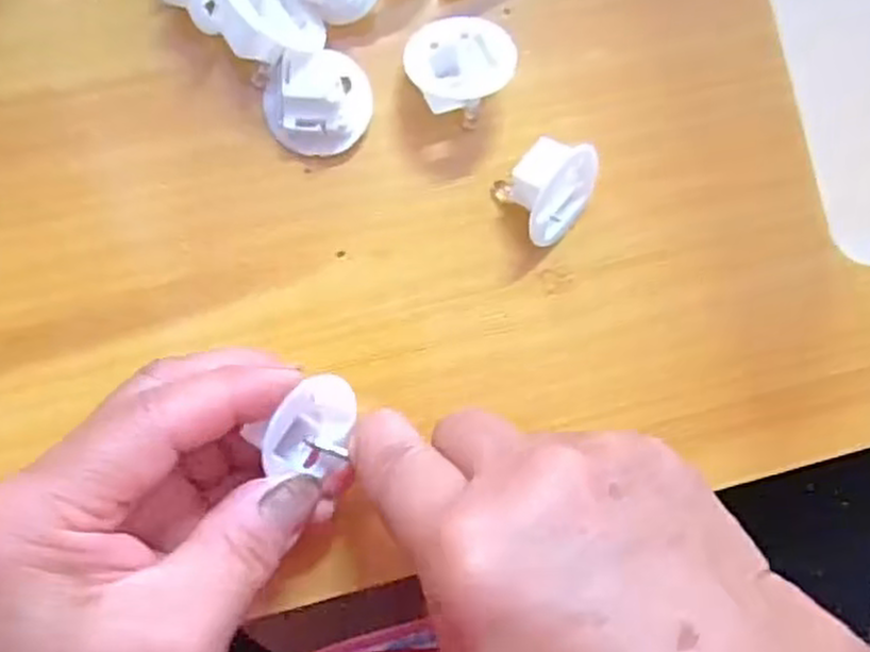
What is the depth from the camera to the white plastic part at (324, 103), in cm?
25.5
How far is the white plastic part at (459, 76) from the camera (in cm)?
26.0
